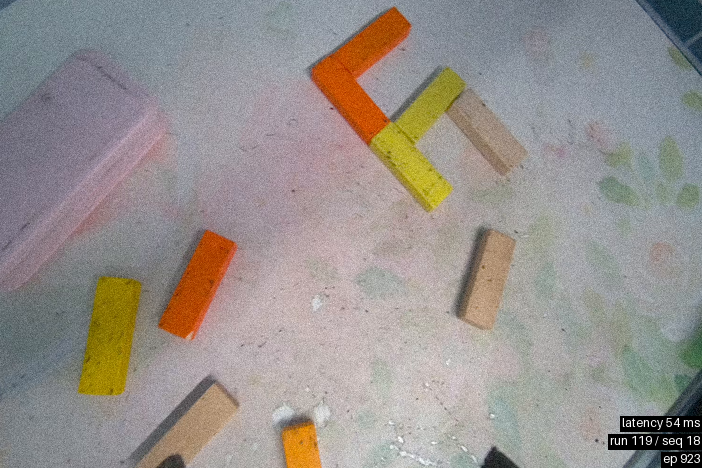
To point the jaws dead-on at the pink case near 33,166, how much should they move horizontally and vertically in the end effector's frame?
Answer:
Correction is 24.2 cm to the left and 4.8 cm up.
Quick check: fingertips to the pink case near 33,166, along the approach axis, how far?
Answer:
20.4 cm from the fingertips.
